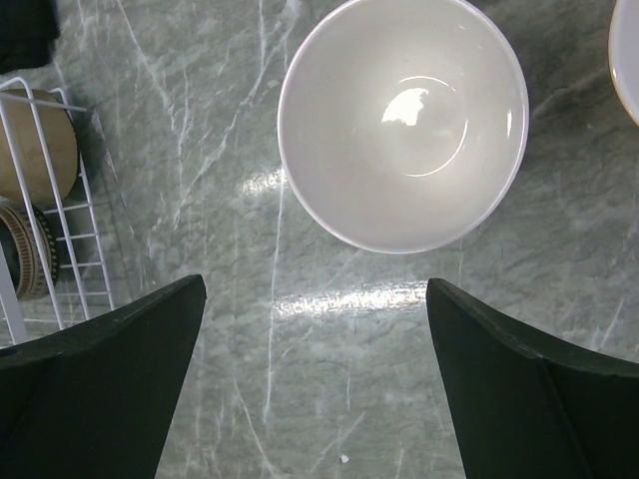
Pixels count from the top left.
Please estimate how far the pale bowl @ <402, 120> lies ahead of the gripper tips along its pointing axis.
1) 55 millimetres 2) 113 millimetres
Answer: 2
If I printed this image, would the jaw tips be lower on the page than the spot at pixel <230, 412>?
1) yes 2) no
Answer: 2
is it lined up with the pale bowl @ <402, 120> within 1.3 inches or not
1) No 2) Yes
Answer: 1
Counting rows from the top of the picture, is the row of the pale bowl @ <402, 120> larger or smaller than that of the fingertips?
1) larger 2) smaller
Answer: 2
